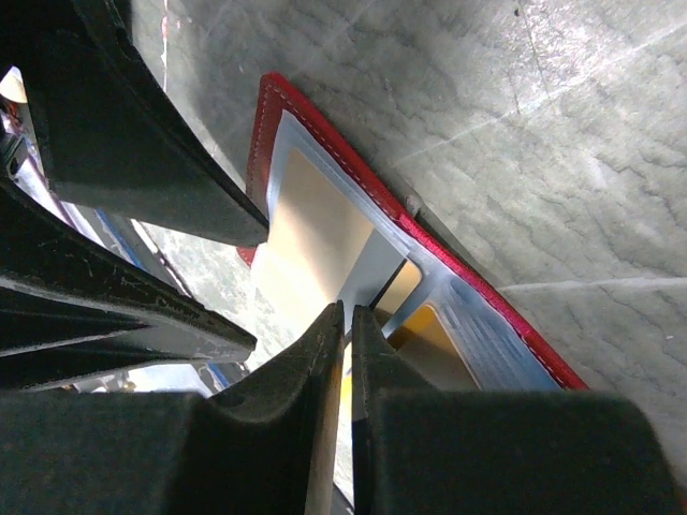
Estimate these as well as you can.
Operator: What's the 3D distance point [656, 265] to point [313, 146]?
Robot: 9.2 centimeters.
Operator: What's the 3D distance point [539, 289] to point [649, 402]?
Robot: 3.4 centimeters.
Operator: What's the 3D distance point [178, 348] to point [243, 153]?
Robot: 7.5 centimeters.
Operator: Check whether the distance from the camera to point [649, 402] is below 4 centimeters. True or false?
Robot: False.
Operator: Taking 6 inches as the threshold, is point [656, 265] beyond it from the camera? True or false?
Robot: False.
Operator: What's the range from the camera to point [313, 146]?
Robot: 13.6 centimeters.
